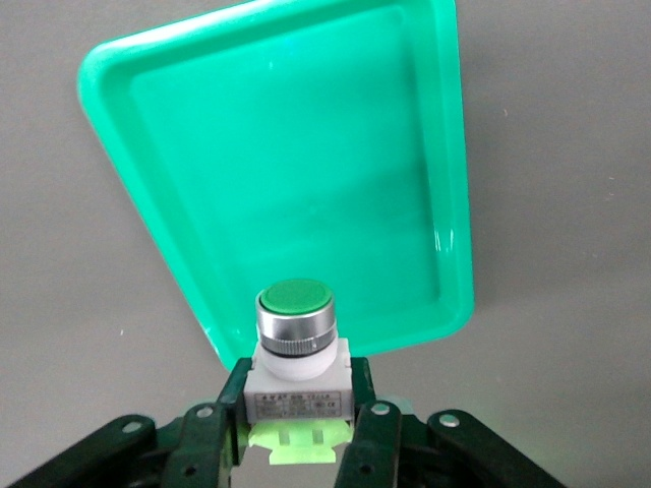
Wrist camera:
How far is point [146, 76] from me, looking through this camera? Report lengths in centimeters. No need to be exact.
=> 29
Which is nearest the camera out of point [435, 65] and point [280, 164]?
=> point [435, 65]
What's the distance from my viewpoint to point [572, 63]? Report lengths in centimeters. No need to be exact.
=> 31
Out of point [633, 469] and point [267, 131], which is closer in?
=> point [267, 131]
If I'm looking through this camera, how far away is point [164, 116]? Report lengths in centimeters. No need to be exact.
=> 30
